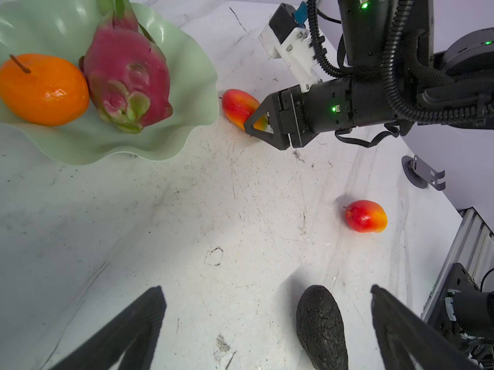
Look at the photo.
- If the camera pans left, does the orange located at x=44, y=94 leave the frame later or earlier than whatever is at the centre right now?
- later
- If a box is put right beside the dragon fruit located at x=123, y=64 on its left-hand side in the picture, is it horizontally closer to the orange located at x=44, y=94 than the dragon fruit located at x=123, y=64 is?
- yes
- To approach the dragon fruit located at x=123, y=64 from its side facing toward the gripper, should you come in from the right or left, in the camera's view?
- right
